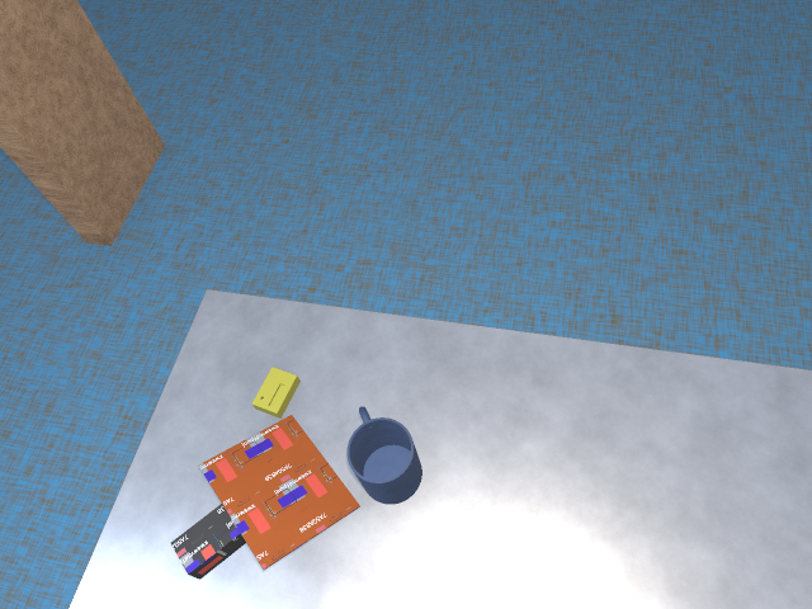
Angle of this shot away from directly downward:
32°
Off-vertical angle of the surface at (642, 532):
90°
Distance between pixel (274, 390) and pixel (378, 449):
172 mm
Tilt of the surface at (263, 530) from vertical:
71°
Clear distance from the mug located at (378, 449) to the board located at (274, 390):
123 mm
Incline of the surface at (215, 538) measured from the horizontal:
0°
